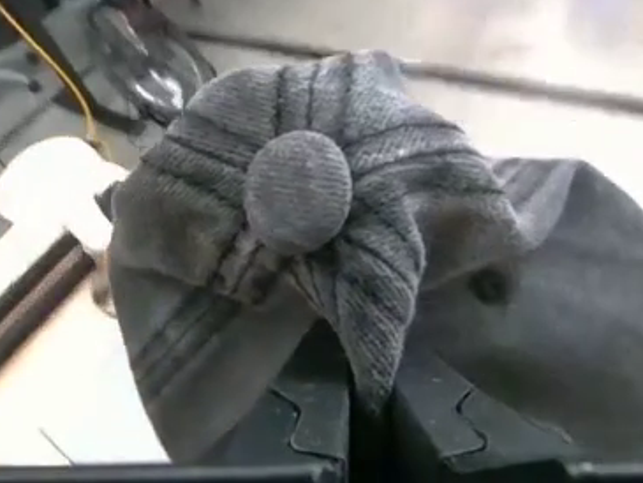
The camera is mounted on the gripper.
For this image, determine the depth of the top button @ (298, 187). (Unit: centimetres) Answer in JSON.
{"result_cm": 9.7}
Next, the distance between the top button @ (298, 187) and pixel (43, 263). (Unit: centimetres) Answer in JSON.
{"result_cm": 65.7}
What is the direct line distance between pixel (587, 401) and pixel (640, 124), in centimetres? Answer in JSON.
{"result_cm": 184.6}
Is pixel (43, 263) or is pixel (587, 401) the farther one from the camera? Answer in JSON.
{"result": "pixel (43, 263)"}
Estimate the camera's range to pixel (640, 124). (Unit: centimetres) Answer in JSON.
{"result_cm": 170.1}
camera to pixel (124, 156) distance pls
(Unit: centimetres) Answer in JSON.
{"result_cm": 231.8}
Pixel (351, 148) vs pixel (27, 272): is the first one nearer the camera? Answer in JSON.
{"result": true}
Please report the distance between the lens and pixel (437, 198). (Unit: centimetres) Answer in JSON.
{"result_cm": 10.1}
